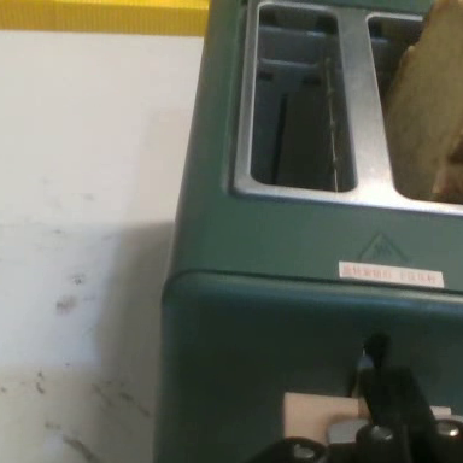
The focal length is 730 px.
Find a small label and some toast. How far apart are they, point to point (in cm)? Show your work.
Small label: at (392, 274), depth ≈ 20.5 cm
Toast: at (456, 101), depth ≈ 24.7 cm
Difference across the image ≈ 6.6 cm
Depth difference = 24.7 − 20.5 = 4.2 cm
Total distance = √(difference across the image² + depth difference²) = √(6.6² + 4.2²) = 7.8 cm
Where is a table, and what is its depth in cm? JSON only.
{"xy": [28, 302], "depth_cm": 39.0}
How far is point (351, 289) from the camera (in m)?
0.20
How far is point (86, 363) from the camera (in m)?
0.36
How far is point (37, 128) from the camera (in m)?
0.50
